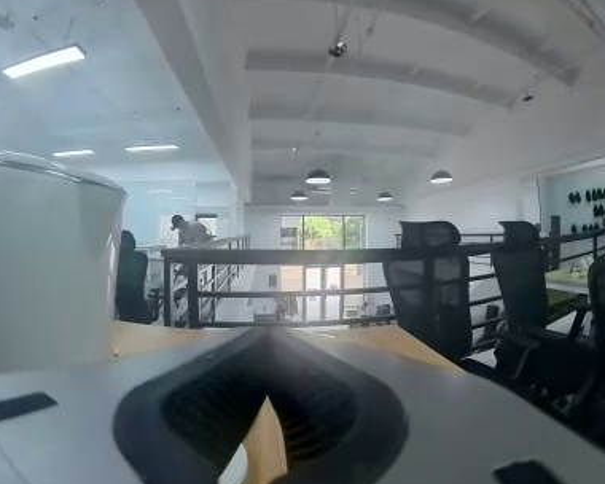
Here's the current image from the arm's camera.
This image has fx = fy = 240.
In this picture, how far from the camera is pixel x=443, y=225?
Looks like 3.9 feet.

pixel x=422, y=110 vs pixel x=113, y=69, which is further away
The more distant is pixel x=422, y=110.

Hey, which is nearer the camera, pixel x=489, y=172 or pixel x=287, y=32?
Pixel x=287, y=32 is closest.

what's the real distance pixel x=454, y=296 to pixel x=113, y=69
16.8 feet

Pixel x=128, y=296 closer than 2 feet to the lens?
nope

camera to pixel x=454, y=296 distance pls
Around 3.9 feet.

